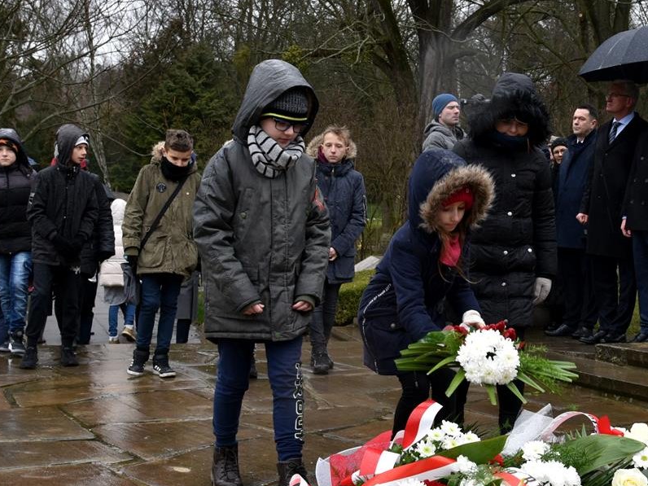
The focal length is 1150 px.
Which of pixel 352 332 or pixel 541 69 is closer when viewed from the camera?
pixel 352 332

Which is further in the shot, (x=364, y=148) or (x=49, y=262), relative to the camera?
(x=364, y=148)

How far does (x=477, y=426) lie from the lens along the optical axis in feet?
13.1

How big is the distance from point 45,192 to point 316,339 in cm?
240

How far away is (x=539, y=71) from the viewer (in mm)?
17957

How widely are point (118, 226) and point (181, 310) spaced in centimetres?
593

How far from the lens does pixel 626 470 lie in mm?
2912

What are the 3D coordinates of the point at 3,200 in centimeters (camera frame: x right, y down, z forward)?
(-260, -34, 979)

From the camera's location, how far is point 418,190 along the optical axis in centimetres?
518

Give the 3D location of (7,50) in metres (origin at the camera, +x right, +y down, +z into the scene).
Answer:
(-5.14, -3.16, 19.67)

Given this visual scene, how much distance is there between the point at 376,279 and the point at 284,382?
1.96 ft

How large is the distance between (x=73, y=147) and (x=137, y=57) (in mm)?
16624

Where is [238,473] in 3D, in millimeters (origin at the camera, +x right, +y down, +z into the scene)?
(-369, 1010, 5071)

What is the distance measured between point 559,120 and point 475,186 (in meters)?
17.1

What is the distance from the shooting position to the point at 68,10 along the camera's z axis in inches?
789

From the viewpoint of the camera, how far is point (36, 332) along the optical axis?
9194mm

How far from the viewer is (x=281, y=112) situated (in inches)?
199

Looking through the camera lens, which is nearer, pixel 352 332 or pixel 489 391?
pixel 489 391

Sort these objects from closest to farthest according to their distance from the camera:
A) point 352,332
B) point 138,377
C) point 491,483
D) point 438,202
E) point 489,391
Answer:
point 491,483, point 489,391, point 438,202, point 138,377, point 352,332

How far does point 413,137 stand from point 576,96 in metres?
6.18

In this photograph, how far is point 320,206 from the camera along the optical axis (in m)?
5.30

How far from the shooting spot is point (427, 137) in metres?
7.88

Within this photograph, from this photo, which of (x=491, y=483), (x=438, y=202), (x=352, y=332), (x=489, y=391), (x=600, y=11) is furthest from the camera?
(x=600, y=11)
